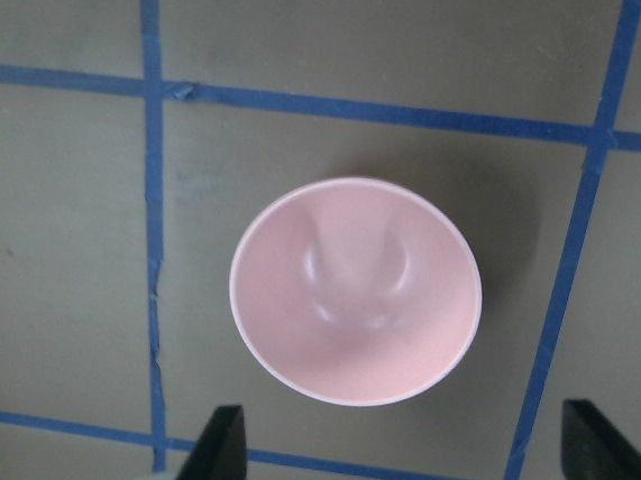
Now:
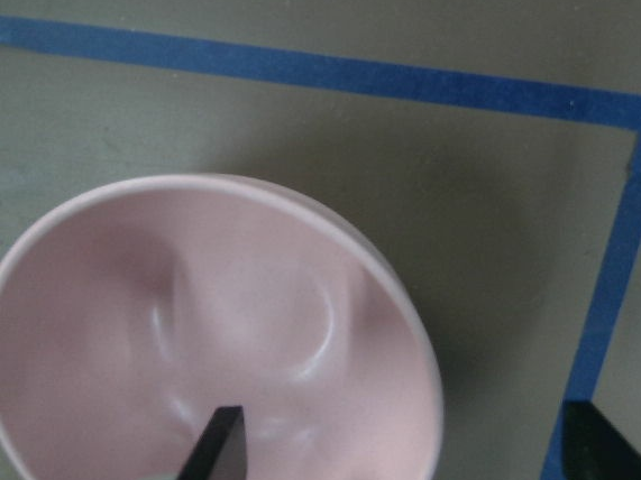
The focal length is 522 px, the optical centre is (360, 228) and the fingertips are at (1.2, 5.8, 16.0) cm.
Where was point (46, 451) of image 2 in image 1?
[260, 336]
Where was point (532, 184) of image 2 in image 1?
[527, 178]
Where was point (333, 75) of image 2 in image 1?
[410, 118]
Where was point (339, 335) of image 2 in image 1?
[412, 271]
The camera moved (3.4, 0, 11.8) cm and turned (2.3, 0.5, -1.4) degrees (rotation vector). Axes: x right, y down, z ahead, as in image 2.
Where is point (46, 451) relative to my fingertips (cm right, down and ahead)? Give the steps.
Match in image 1: (260, 336)
Lens distortion: small
With the camera's turn undone = (260, 336) rotated by (-2.3, -0.5, 1.4) degrees = (251, 356)
Disparity in x = 251 - 46 = 205 px
Pixels from centre = 251 - 360 = -109 px
Depth = (focal length * move right - pixels from centre * move ahead) / disparity = (522 * 3.4 - (-109) * 11.8) / 205 = (1774.8 - (-1286.2)) / 205 = 3061 / 205 = 14.9 cm
Right of the camera = (x - centre x) * depth / focal length = (46 - 360) * 14.9 / 522 = -9.0 cm
Down from the camera = (y - centre y) * depth / focal length = (451 - 228) * 14.9 / 522 = 6.4 cm
Offset = (right, down, depth) - fingertips = (-9.0, 6.4, 14.9) - (1.2, 5.8, 16.0) = (-10.2, 0.6, -1.1) cm
Between the fingers? no
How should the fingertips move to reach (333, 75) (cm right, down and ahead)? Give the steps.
Match in image 1: (410, 118)
Lens distortion: small
With the camera's turn undone = (410, 118) rotated by (-2.3, -0.5, 1.4) degrees = (407, 141)
Disparity in x = 407 - 333 = 74 px
Pixels from centre = 407 - 360 = 47 px
Depth = (focal length * move right - pixels from centre * move ahead) / disparity = (522 * 3.4 - 47 * 11.8) / 74 = (1774.8 - 554.6) / 74 = 1220.2 / 74 = 16.5 cm
Right of the camera = (x - centre x) * depth / focal length = (333 - 360) * 16.5 / 522 = -0.9 cm
Down from the camera = (y - centre y) * depth / focal length = (75 - 228) * 16.5 / 522 = -4.8 cm
Offset = (right, down, depth) - fingertips = (-0.9, -4.8, 16.5) - (1.2, 5.8, 16.0) = (-2.1, -10.6, 0.5) cm
Between the fingers? no
